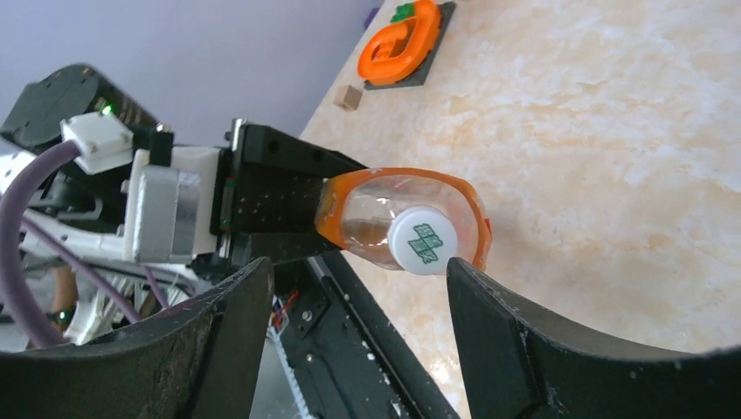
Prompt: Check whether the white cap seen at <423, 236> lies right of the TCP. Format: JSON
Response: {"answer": true}

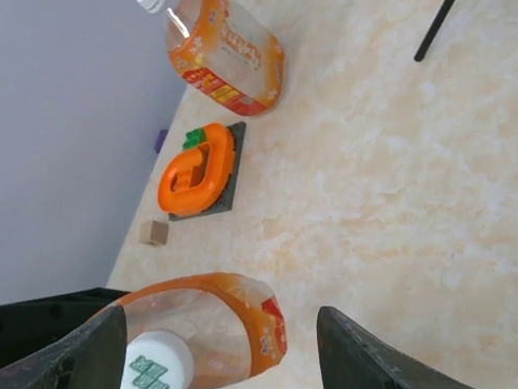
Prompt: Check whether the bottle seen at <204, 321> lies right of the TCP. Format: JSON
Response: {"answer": false}

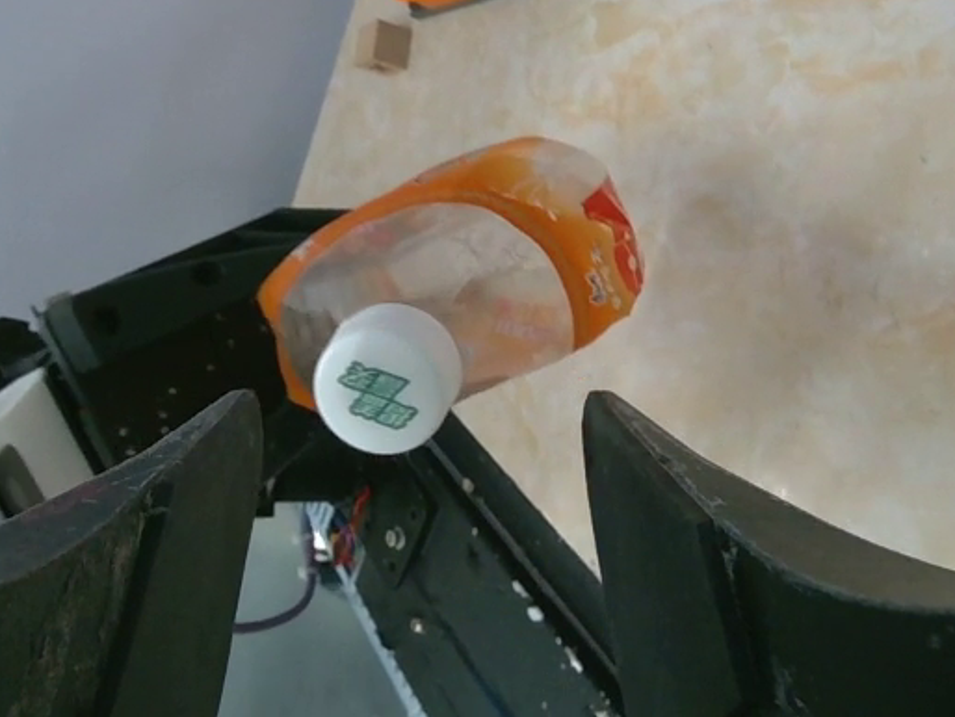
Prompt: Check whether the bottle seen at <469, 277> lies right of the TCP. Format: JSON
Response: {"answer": true}

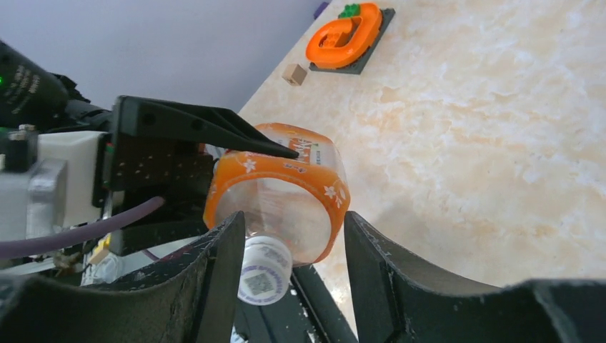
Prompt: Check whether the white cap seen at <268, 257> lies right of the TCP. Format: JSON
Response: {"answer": false}

